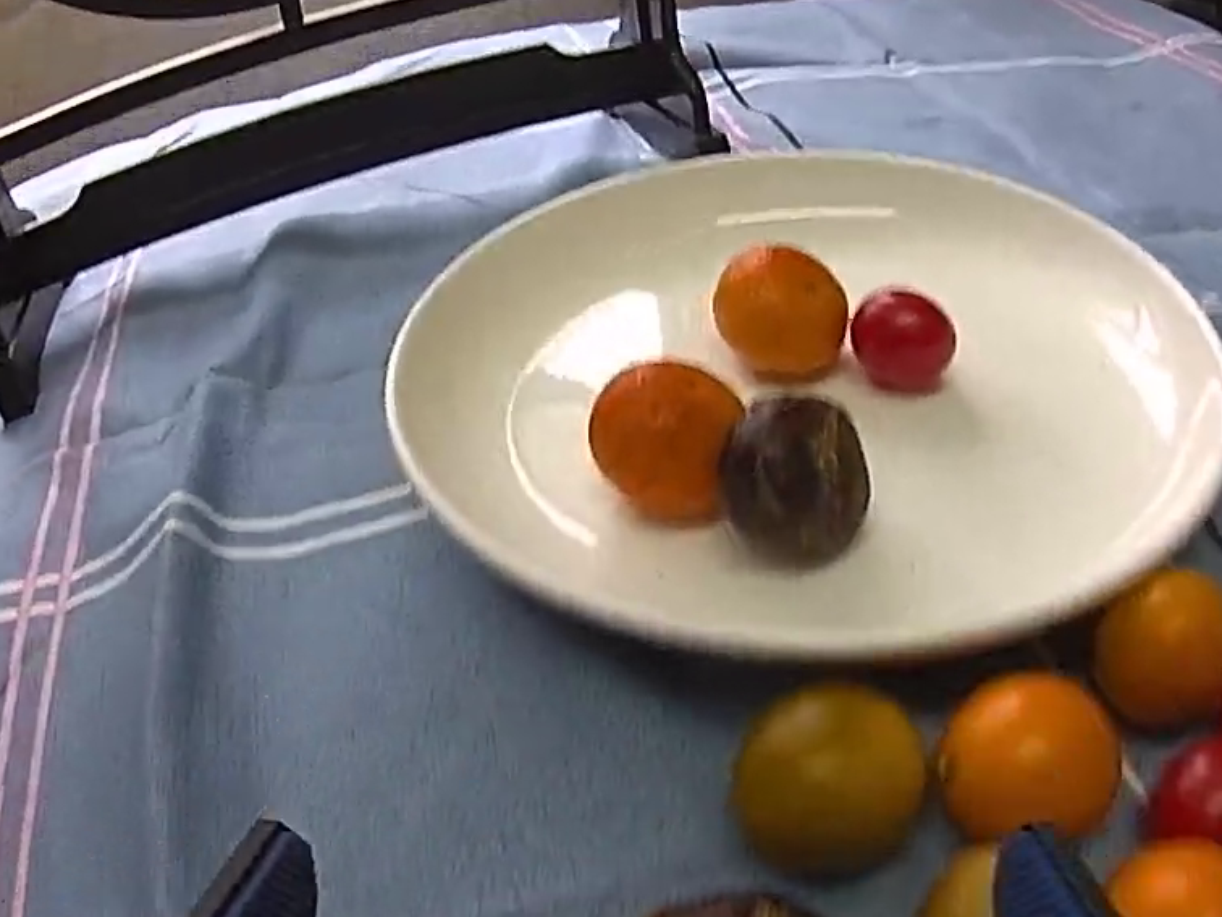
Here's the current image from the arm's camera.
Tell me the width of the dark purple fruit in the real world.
roughly 3.8 centimeters
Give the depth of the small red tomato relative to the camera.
roughly 28.6 centimeters
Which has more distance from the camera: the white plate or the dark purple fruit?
the white plate
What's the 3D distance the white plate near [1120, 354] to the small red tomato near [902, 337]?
roughly 8.0 centimeters
